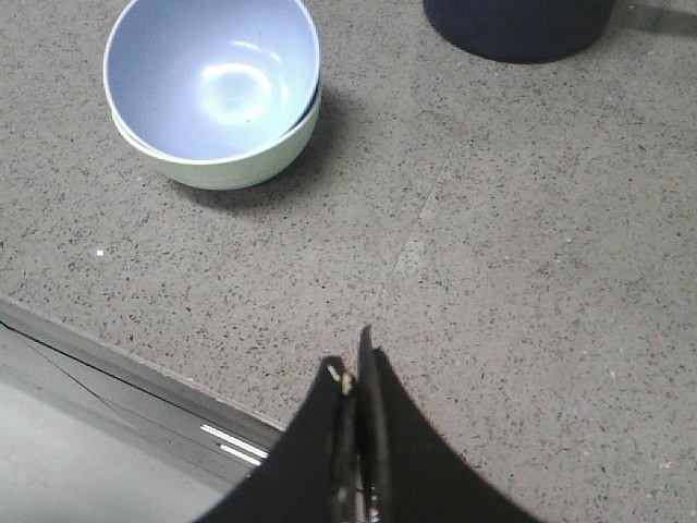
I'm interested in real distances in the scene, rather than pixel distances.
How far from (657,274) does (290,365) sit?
22.3 centimetres

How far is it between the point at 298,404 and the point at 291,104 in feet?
0.634

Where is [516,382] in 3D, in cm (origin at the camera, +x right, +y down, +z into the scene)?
(9.2, 7.1, 28.7)

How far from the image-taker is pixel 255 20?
1.182ft

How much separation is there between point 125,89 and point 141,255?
0.342 ft

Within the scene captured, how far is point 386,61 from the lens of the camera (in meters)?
0.438

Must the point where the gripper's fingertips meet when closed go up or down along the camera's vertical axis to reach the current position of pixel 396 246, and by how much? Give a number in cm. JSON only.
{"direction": "up", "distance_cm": 3.3}

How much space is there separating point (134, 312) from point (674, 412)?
0.982 feet

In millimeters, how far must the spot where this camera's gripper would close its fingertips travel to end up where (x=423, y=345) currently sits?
190

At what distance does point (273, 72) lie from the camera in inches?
14.53

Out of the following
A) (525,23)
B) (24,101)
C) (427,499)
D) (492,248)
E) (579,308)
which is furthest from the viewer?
(24,101)

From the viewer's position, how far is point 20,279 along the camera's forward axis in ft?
1.095

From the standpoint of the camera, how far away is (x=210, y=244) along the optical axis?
0.344 m

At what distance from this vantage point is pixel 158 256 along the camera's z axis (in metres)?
0.340

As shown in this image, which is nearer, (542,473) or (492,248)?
(542,473)

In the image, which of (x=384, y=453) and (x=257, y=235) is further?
(x=257, y=235)

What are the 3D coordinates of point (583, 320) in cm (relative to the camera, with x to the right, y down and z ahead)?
(13.5, 4.1, 30.6)

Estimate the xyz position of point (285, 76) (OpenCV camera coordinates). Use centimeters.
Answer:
(-4.0, -11.6, 36.4)

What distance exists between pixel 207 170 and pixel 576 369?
0.234m

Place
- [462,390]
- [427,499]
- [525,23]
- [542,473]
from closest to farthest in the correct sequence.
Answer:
[427,499], [542,473], [462,390], [525,23]

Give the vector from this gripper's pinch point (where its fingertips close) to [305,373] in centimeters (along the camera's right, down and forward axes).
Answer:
(-2.5, 3.6, 17.8)

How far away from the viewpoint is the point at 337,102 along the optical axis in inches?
16.27

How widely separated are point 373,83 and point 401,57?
3.9cm

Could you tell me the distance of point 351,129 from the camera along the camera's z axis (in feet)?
1.302

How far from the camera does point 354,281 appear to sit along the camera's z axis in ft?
1.066

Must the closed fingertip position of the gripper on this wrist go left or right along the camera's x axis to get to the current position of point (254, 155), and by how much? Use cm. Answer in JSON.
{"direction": "left", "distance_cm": 5.5}

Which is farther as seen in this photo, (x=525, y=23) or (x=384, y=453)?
(x=525, y=23)
